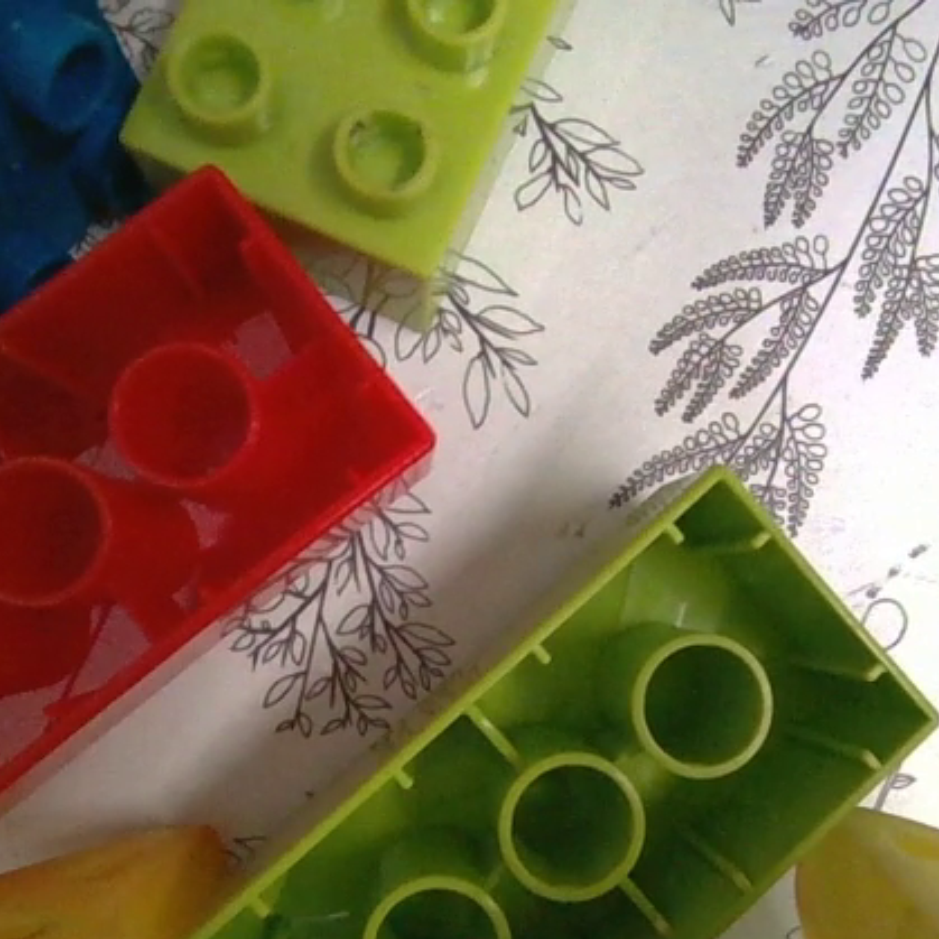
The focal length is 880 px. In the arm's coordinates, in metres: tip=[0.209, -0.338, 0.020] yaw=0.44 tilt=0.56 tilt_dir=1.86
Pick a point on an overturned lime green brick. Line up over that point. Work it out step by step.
Overturned lime green brick: pixel (574, 819)
Spot straight below the gripper: (508, 858)
Gap right in the image ≈ 0.008 m
Gap up in the image ≈ 0.004 m
Image right, in the arm's axes = (cos(yaw), sin(yaw)) = (cos(0.44), sin(0.44)) = (0.905, 0.426)
Image up, in the arm's axes = (-sin(yaw), cos(yaw)) = (-0.426, 0.905)
Move = gap right × image right + gap up × image up = 0.008 × (0.905, 0.426) + 0.004 × (-0.426, 0.905) = (0.006, 0.007) m
Goal = tip + move = (0.209, -0.338) + (0.006, 0.007) = (0.215, -0.331) m
Distance to move = √(0.006² + 0.007²) = 0.009 m
Lined up already (within 0.02 m)? 0.009 < 0.02, so yes
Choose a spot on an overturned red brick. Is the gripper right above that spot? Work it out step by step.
Overturned red brick: pixel (59, 538)
Spot straight below the gripper: (508, 858)
Gap right in the image ≈ -0.041 m
Gap up in the image ≈ 0.033 m
Image right, in the arm's axes = (cos(yaw), sin(yaw)) = (cos(0.44), sin(0.44)) = (0.905, 0.426)
Image up, in the arm's axes = (-sin(yaw), cos(yaw)) = (-0.426, 0.905)
Move = gap right × image right + gap up × image up = -0.041 × (0.905, 0.426) + 0.033 × (-0.426, 0.905) = (-0.051, 0.012) m
Goal = tip + move = (0.209, -0.338) + (-0.051, 0.012) = (0.158, -0.326) m
Distance to move = √((-0.051)² + 0.012²) = 0.052 m
Lined up (within 0.02 m)? 0.052 ≥ 0.02, so no
